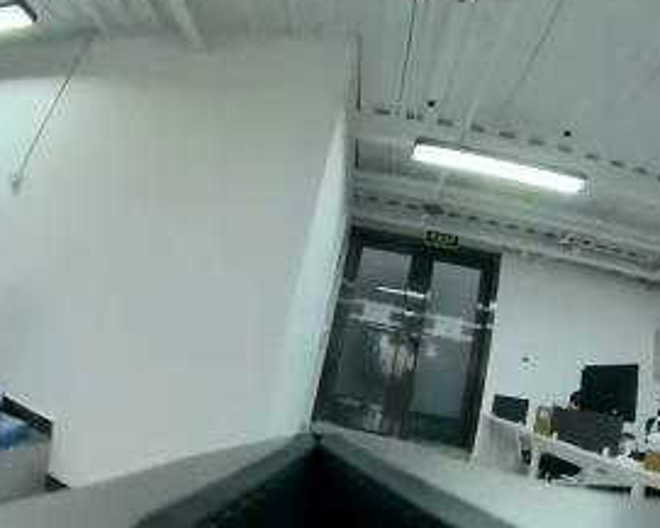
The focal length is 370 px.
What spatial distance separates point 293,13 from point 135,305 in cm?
179.7

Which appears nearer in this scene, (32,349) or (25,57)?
(32,349)

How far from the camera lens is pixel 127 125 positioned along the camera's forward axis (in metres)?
1.860

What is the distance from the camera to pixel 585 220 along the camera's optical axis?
309.7cm

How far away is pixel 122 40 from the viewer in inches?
81.44

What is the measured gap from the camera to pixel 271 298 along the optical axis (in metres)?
1.580

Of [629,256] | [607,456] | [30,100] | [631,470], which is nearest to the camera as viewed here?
[631,470]

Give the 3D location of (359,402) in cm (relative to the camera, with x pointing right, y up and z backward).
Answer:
(32.5, -153.9, -392.0)

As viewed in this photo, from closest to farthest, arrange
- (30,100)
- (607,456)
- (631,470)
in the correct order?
1. (631,470)
2. (607,456)
3. (30,100)

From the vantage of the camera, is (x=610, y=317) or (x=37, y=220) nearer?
(x=37, y=220)

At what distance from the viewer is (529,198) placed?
3195mm

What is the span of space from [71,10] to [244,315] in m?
2.451

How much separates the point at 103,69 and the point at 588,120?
3.235 m

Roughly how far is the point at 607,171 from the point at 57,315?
377.7 cm

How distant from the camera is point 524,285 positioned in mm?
4042

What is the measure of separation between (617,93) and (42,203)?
346.8 centimetres

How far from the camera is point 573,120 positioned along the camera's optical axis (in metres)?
2.132

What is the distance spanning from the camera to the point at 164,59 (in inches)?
78.07

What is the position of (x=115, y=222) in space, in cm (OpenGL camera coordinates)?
(-109.2, 20.9, -170.6)

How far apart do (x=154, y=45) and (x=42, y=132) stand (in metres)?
0.920

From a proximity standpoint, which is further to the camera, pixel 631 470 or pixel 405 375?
pixel 405 375

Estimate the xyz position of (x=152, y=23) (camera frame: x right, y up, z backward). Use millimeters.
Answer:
(-1178, 1607, -2029)

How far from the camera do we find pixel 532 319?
3.940m
